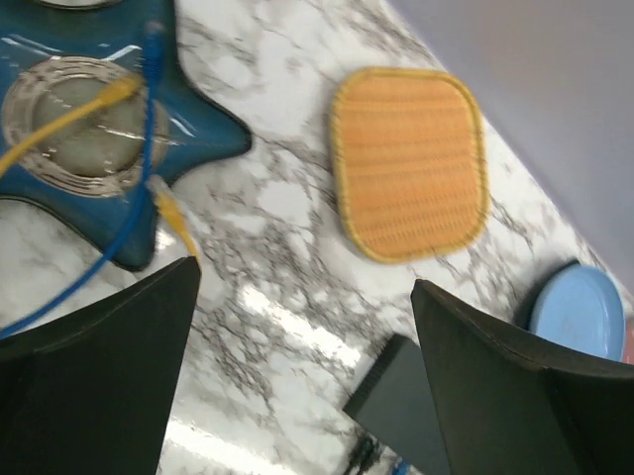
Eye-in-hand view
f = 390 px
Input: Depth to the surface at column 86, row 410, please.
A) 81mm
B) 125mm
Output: A
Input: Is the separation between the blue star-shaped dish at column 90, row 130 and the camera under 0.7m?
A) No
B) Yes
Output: B
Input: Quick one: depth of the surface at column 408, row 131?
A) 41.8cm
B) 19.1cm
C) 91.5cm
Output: A
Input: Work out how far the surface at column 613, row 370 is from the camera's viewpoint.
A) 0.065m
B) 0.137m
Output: A
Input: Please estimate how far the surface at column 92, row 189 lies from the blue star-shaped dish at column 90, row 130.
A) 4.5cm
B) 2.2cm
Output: A
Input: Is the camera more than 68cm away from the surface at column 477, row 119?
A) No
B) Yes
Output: A
